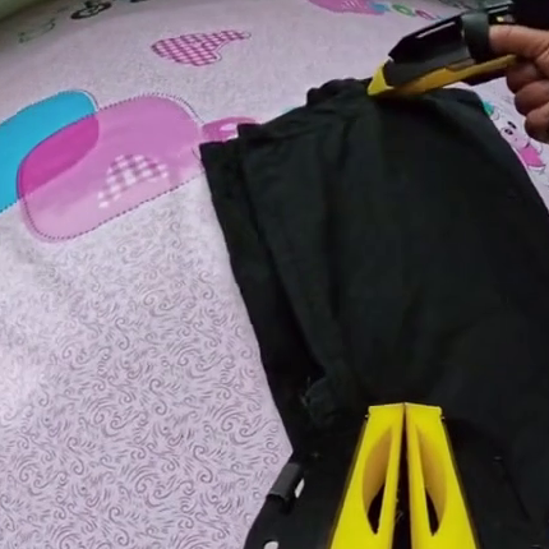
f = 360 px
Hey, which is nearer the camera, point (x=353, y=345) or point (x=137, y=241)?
Checking point (x=353, y=345) against point (x=137, y=241), the one with less depth is point (x=353, y=345).
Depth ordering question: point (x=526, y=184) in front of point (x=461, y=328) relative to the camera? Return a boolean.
false
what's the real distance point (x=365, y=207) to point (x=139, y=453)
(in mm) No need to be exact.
The estimated distance from point (x=139, y=453) to point (x=365, y=207) is 227 mm.
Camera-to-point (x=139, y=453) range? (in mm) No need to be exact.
The z-distance from the camera to point (x=139, y=453) is 184 mm.
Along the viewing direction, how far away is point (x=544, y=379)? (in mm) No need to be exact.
From the viewpoint of this photo, point (x=544, y=379) is 213 mm away.
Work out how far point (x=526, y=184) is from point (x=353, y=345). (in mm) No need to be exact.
distance from point (x=526, y=184) to point (x=353, y=345) is roughly 281 mm
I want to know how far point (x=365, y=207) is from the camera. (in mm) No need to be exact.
The distance from the camera to point (x=365, y=207) is 277 mm.
